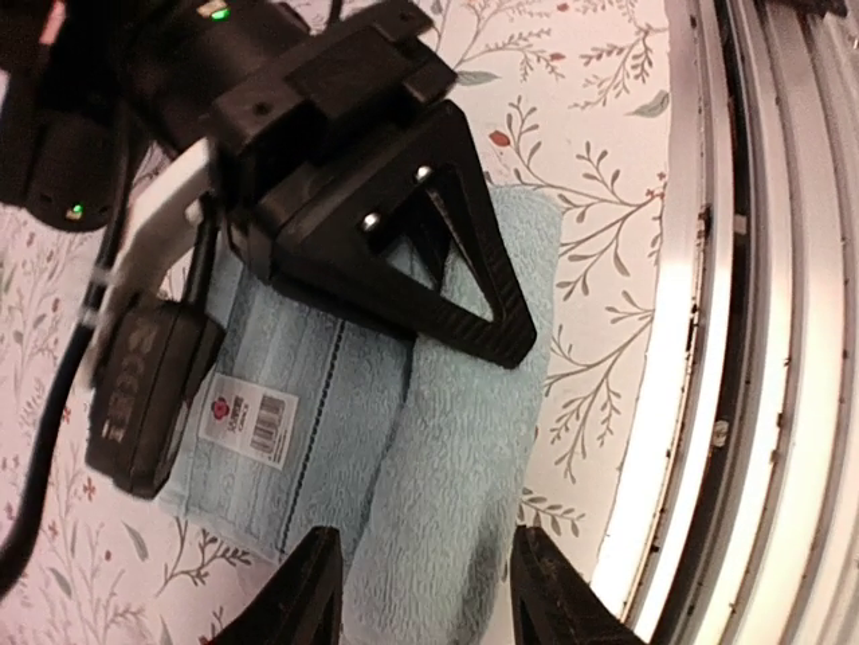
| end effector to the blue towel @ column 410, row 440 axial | 46 mm |
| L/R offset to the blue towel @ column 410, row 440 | Left: 5 mm |
